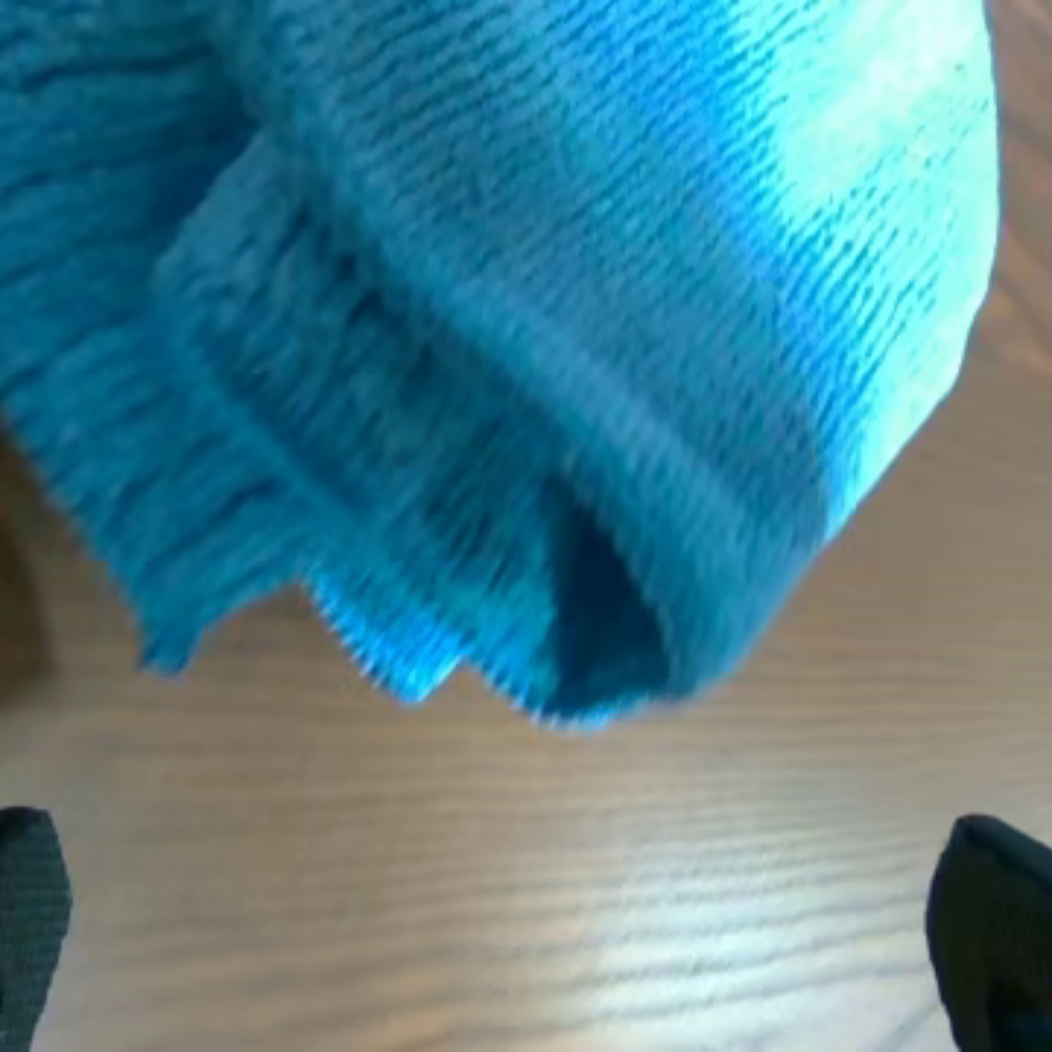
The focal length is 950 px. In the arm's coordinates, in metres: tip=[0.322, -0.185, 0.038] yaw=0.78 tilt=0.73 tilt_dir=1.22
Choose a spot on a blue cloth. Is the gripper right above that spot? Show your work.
Blue cloth: pixel (445, 296)
Spot straight below the gripper: (263, 721)
Error right in the image: about -0.002 m
Error up in the image: about 0.055 m
Image right, in the arm's axes = (cos(yaw), sin(yaw)) = (cos(0.78), sin(0.78)) = (0.711, 0.703)
Image up, in the arm's axes = (-sin(yaw), cos(yaw)) = (-0.703, 0.711)
Move = error right * image right + error up * image up = -0.002 * (0.711, 0.703) + 0.055 * (-0.703, 0.711) = (-0.040, 0.038) m
Target = tip + move = (0.322, -0.185) + (-0.040, 0.038) = (0.282, -0.147) m
Length of the move = sqrt((-0.040)^2 + 0.038^2) = 0.055 m
Lined up (within 0.02 m)? 0.055 >= 0.02, so no
